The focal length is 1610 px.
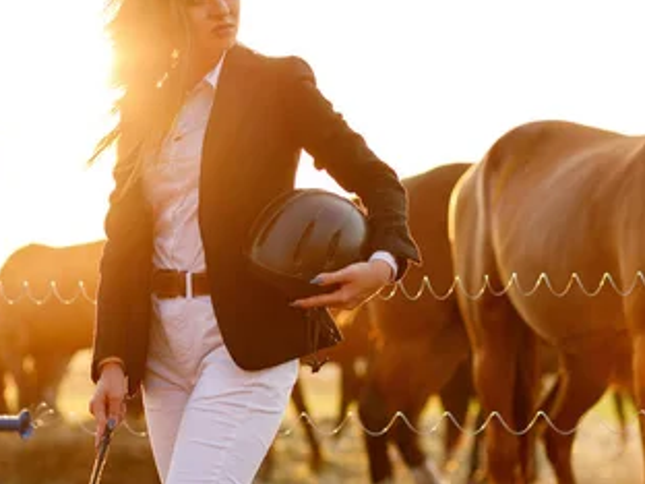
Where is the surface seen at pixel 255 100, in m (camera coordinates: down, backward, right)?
(-0.31, -3.54, -0.15)

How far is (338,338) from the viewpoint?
12.1ft

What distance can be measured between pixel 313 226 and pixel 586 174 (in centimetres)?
387

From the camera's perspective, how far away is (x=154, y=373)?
3.58m

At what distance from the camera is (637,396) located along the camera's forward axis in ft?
19.6

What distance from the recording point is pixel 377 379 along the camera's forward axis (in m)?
9.61

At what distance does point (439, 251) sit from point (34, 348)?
4.80 metres

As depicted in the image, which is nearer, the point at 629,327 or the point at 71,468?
the point at 629,327

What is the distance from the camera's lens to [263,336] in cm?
339

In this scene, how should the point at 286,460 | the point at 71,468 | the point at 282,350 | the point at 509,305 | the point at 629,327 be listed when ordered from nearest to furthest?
the point at 282,350 < the point at 629,327 < the point at 509,305 < the point at 71,468 < the point at 286,460

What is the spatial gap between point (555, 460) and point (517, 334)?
66 cm

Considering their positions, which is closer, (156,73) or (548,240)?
(156,73)

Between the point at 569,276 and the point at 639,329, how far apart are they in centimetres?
87

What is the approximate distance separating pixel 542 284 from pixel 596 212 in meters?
0.47

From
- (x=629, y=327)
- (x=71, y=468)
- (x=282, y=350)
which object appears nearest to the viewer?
(x=282, y=350)

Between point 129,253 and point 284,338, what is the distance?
425 millimetres

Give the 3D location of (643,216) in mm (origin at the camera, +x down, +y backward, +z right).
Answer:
(-101, -6236, 1255)

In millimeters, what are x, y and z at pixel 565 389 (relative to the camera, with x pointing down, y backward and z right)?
(736, -7973, 1208)

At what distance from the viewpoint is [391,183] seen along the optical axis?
353cm

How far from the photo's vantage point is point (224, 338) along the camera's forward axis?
339 centimetres

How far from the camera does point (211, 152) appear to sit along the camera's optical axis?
11.5ft

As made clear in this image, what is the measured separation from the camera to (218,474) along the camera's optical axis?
3316 millimetres
